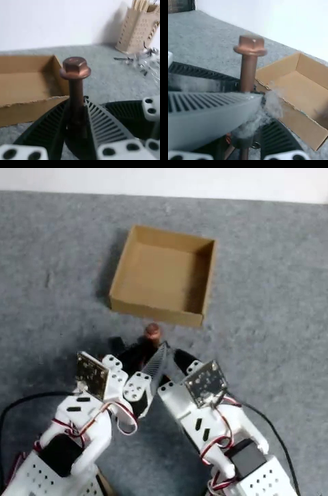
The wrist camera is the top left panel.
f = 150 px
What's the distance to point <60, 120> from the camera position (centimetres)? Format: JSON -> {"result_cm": 10.3}
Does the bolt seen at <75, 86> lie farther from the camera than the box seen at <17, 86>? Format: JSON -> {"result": false}
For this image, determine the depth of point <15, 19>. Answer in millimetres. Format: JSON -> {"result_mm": 448}
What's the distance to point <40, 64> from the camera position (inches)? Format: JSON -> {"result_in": 14.2}
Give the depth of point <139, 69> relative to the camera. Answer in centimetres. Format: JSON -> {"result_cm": 51.1}
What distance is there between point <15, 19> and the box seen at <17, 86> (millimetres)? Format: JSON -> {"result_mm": 250}
